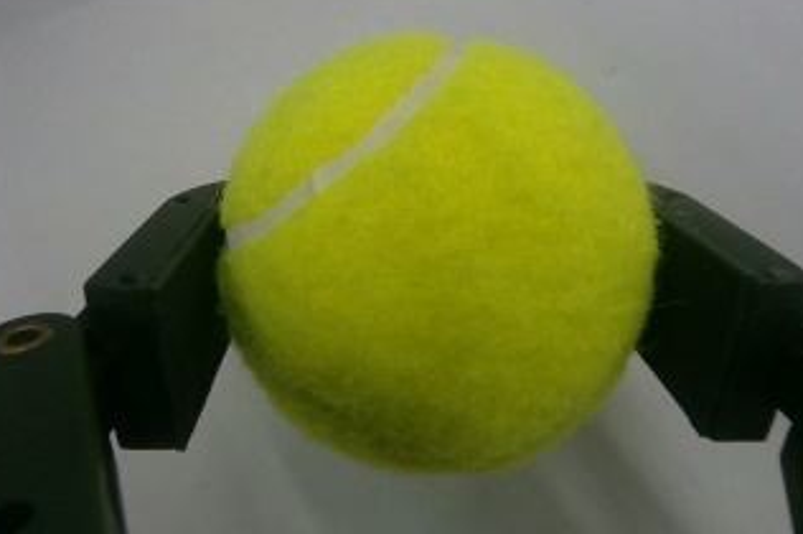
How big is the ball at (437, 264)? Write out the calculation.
Physical span ≈ 5.9 cm
Edges: (428, 472), (447, 43)
Span in pixels = √((447 − 428)² + (472 − 43)²) = 429 px
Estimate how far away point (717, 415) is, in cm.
7.6
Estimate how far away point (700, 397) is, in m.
0.079
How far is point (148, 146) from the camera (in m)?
0.161
